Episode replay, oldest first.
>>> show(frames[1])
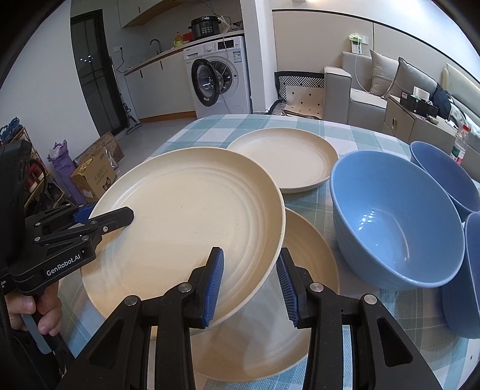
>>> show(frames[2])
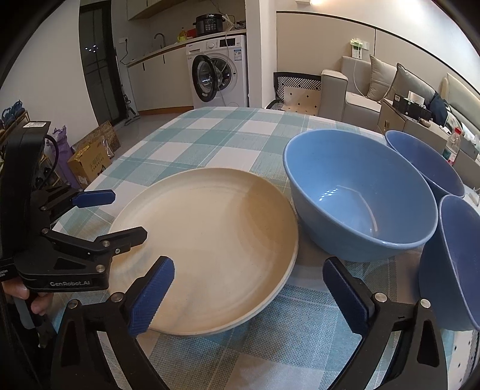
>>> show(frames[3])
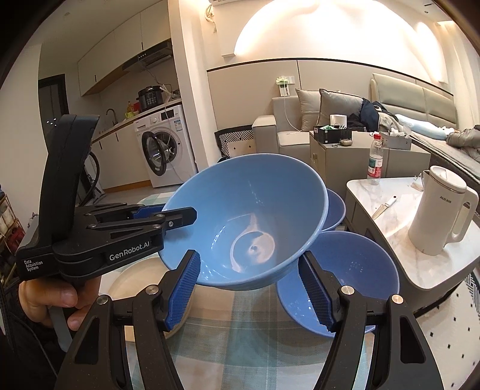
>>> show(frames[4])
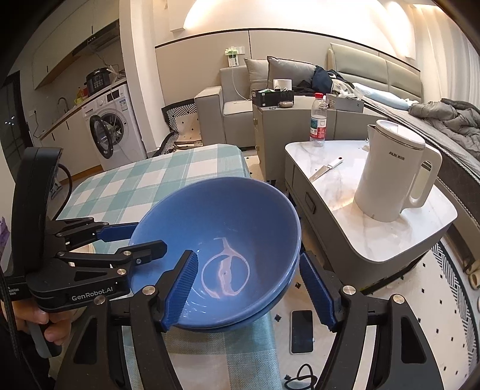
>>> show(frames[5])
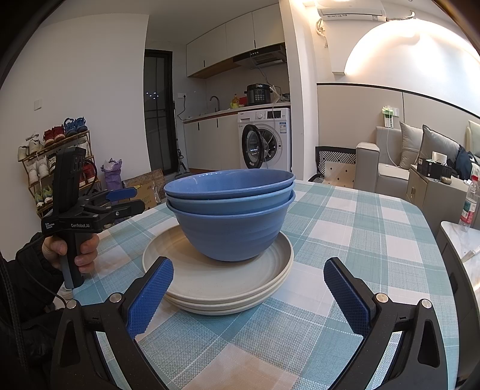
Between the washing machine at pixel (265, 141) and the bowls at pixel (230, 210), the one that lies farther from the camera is the washing machine.
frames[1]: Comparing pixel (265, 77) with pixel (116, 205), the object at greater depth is pixel (265, 77).
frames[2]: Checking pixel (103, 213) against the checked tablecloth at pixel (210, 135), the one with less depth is pixel (103, 213).
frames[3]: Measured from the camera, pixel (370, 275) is 214 mm away.
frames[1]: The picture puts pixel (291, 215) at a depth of 187 mm.
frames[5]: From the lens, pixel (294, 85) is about 1408 mm away.
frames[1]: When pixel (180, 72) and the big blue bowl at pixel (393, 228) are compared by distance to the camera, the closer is the big blue bowl at pixel (393, 228).
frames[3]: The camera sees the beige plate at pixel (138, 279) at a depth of 323 mm.
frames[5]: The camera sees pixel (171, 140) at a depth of 2514 mm.
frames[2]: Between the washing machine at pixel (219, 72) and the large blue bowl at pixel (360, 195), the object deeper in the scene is the washing machine.
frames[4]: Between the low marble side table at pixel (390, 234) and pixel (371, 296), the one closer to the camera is the low marble side table at pixel (390, 234).
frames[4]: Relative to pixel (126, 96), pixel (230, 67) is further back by 351 mm.
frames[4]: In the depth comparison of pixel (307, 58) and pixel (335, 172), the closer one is pixel (335, 172).
